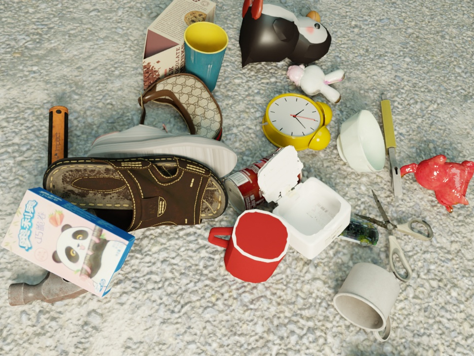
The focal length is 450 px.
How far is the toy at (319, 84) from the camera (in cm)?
93.5
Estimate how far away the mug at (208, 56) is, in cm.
84.3
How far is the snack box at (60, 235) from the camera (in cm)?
61.1
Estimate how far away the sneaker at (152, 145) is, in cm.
73.2
